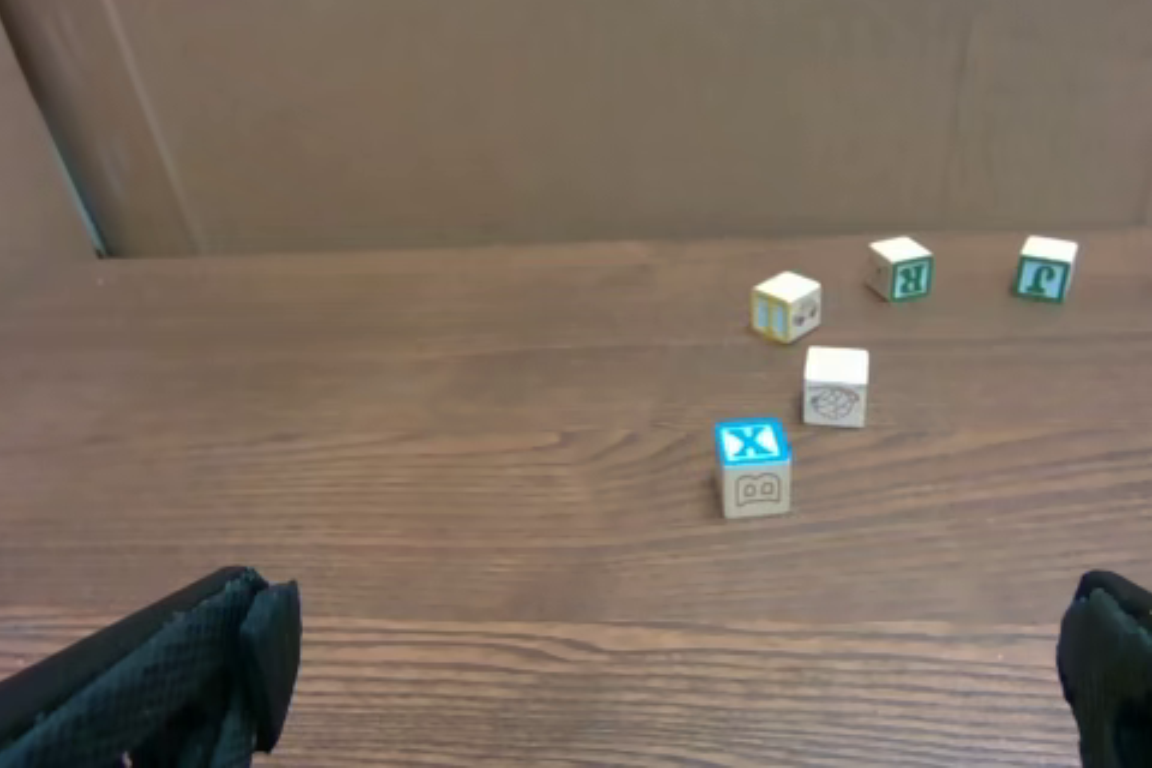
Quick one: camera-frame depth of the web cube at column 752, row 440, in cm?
34.7cm

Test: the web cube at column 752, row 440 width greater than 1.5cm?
yes

